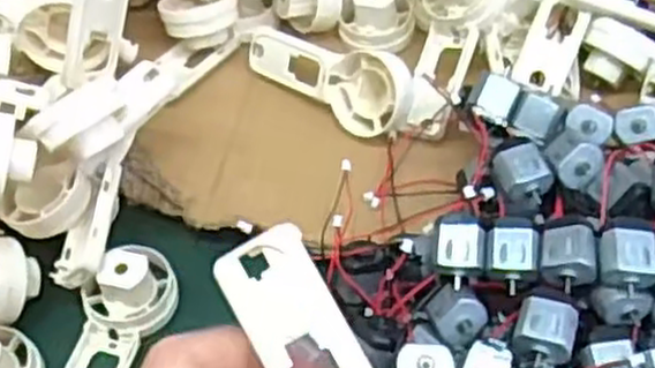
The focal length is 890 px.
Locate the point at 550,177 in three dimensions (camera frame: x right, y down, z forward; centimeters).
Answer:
(8.6, -0.3, 34.3)

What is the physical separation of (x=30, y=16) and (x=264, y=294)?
9.05 inches

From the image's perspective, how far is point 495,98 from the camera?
37.7 cm

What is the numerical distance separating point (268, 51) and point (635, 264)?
215mm

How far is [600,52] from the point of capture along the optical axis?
0.42 meters

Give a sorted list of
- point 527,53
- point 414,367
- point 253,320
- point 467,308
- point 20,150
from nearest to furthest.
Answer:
point 253,320
point 414,367
point 467,308
point 20,150
point 527,53

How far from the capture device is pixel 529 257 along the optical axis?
32.3cm

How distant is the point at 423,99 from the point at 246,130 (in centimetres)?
8.7

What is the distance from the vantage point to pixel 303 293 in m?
0.22

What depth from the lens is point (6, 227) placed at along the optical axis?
1.247 feet

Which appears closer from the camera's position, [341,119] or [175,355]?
[175,355]

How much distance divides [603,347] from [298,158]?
0.563 ft

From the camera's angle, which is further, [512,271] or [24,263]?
[24,263]

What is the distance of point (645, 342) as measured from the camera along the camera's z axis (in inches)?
12.33

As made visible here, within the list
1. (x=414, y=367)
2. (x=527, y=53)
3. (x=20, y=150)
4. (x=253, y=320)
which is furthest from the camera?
(x=527, y=53)

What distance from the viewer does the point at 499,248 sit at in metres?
0.33

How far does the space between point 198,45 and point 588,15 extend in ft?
0.64

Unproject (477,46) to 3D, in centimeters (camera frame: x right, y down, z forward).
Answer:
(7.2, -6.5, 42.2)

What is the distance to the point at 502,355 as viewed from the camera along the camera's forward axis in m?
0.30

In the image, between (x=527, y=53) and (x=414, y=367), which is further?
(x=527, y=53)

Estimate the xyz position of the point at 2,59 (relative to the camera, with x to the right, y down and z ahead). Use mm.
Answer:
(-136, -52, 368)

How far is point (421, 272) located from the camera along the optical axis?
0.34 meters

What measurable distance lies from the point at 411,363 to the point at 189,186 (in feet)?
0.52
